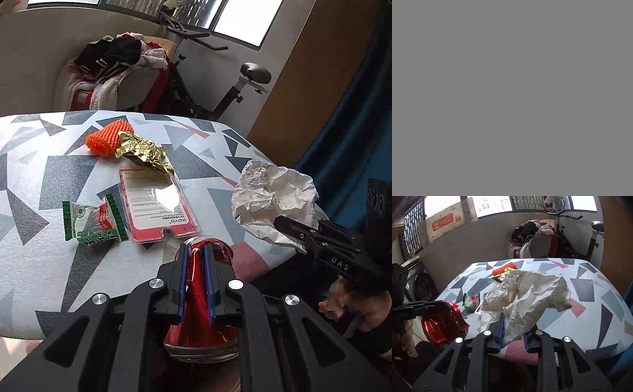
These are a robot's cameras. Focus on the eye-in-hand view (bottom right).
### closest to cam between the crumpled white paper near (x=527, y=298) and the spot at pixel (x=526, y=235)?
crumpled white paper near (x=527, y=298)

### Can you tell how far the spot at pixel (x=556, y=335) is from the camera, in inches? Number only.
6.9

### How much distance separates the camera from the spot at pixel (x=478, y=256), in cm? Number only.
120.5

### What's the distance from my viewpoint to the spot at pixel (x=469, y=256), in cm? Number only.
115.9

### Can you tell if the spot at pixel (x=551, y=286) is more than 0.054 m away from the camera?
Yes

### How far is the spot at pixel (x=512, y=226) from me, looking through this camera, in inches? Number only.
42.6

